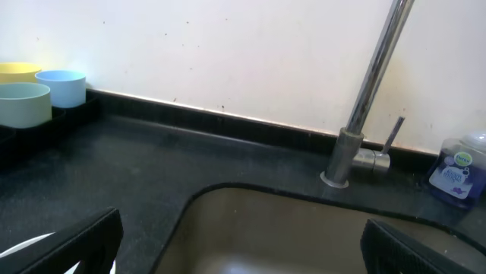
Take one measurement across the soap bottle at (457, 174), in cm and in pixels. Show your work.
Real size ~ 12.6 cm
Opposite edges: (446, 201), (477, 132)
Size in pixels = sqrt((477 - 446)**2 + (201 - 132)**2) = 76 px
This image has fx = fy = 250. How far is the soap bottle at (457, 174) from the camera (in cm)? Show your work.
Depth = focal length * real size / size in pixels = 250 * 12.6 / 76 = 41.4 cm
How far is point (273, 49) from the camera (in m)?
0.45
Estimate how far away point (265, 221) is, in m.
0.38
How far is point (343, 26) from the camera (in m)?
0.42
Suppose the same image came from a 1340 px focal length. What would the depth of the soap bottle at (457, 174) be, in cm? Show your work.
Depth = focal length * real size / size in pixels = 1340 * 12.6 / 76 = 222.2 cm
